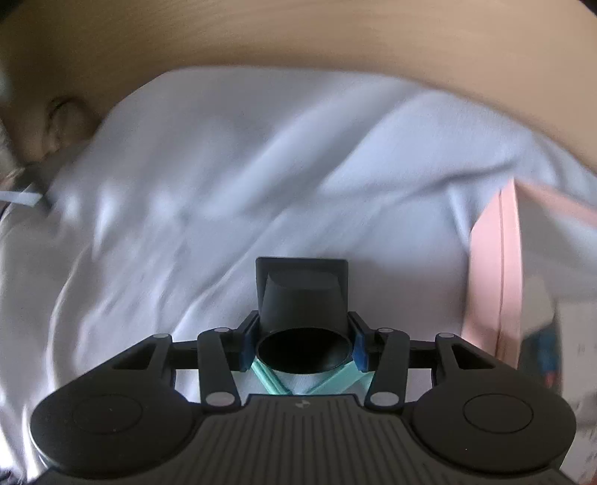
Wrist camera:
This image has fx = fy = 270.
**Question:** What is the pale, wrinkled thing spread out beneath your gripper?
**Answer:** It looks like a piece of white or light grey cloth.

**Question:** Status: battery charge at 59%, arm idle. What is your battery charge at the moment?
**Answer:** My battery charge is at 59%.

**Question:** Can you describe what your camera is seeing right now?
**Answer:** I see my black gripper with teal-green strips near its middle, over a pale, wrinkled cloth, with a pink-sided box on the right and a tan, wood-coloured surface along the top.

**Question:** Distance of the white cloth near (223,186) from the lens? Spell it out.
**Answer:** Eighteen centimetres.

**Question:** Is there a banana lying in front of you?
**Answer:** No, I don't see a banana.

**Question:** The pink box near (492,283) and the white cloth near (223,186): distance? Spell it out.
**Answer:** Eighteen centimetres.

